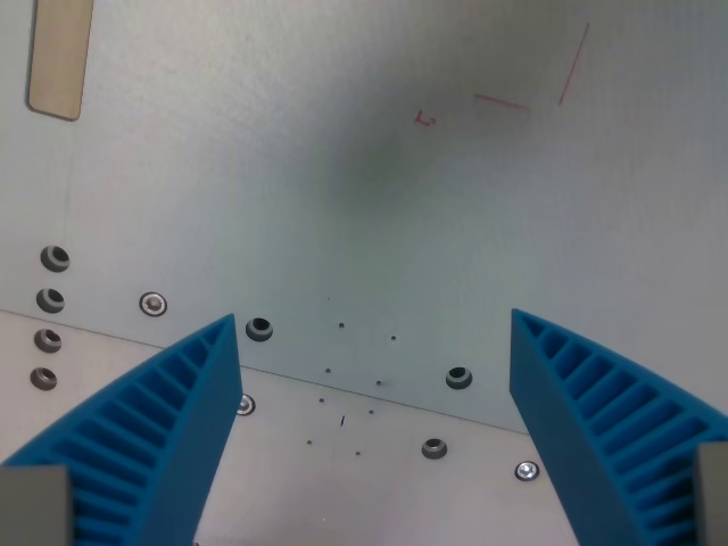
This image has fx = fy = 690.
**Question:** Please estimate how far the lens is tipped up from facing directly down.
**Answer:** 21°.

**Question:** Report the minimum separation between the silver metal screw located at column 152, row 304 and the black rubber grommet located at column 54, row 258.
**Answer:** 5 cm.

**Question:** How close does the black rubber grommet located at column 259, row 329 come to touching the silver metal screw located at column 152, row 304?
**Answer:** 5 cm.

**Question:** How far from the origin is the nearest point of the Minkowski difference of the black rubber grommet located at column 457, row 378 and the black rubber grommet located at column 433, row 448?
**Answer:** 4 cm.

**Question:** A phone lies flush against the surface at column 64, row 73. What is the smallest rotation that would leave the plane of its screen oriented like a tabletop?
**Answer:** 2°.

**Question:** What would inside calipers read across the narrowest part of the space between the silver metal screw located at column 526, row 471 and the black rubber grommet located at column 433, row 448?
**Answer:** 5 cm.

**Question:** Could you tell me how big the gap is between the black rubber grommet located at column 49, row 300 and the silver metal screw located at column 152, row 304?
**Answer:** 5 cm.

